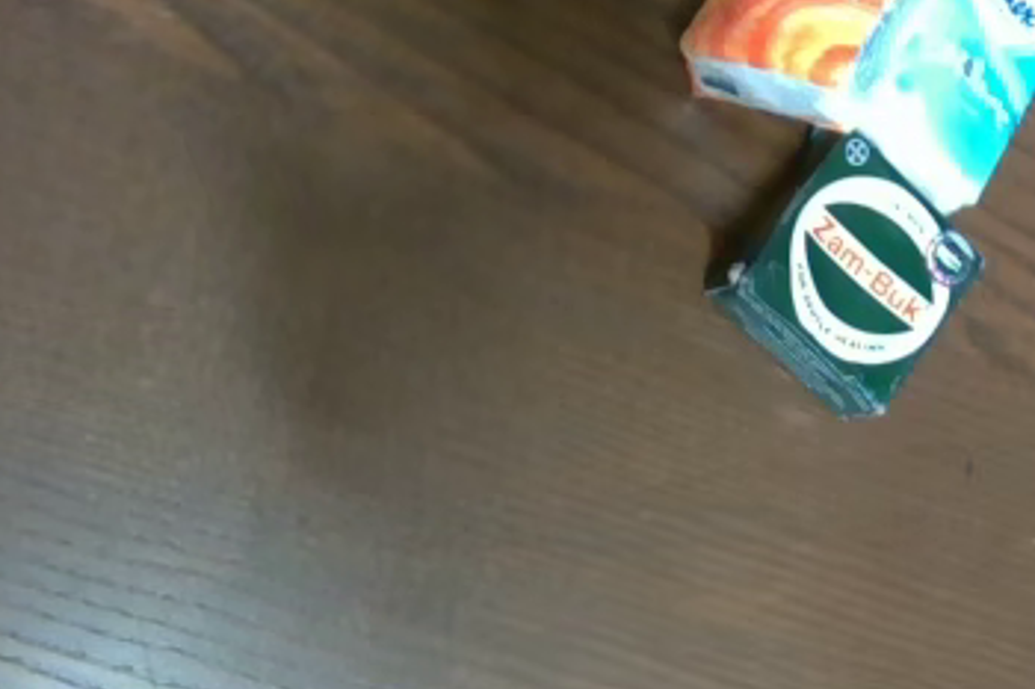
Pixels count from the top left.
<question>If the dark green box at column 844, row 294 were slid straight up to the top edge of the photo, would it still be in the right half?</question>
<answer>Yes</answer>
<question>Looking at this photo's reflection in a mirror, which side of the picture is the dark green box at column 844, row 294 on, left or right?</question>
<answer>Left</answer>
